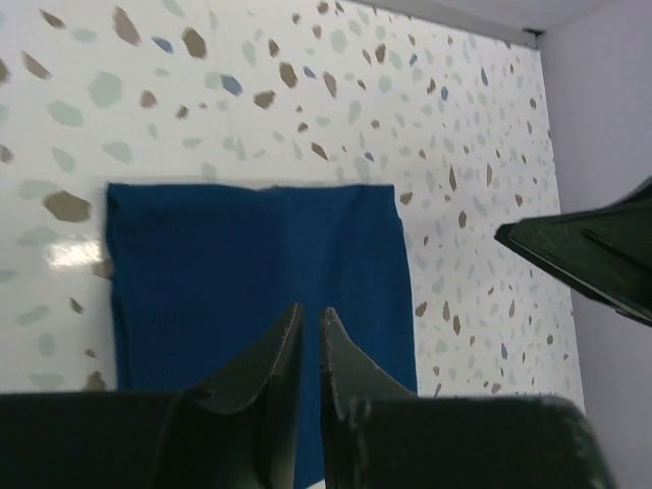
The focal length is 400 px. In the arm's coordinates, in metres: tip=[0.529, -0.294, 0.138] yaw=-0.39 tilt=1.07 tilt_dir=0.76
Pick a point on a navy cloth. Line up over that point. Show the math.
Navy cloth: at (214, 259)
Where the gripper would land: (201, 300)
Gap right in the picture ≈ 0.009 m
Gap up in the picture ≈ 0.026 m
Picture right, in the arm's axes = (cos(yaw), sin(yaw)) = (cos(-0.39), sin(-0.39)) = (0.925, -0.380)
Picture up, in the arm's axes = (-sin(yaw), cos(yaw)) = (0.380, 0.925)
Move = gap right × picture right + gap up × picture up = 0.009 × (0.925, -0.380) + 0.026 × (0.380, 0.925) = (0.018, 0.021) m
Goal = tip + move = (0.529, -0.294) + (0.018, 0.021) = (0.547, -0.273) m
Distance to move = √(0.018² + 0.021²) = 0.028 m
Already lined up (within 0.02 m)? 0.028 ≥ 0.02, so no
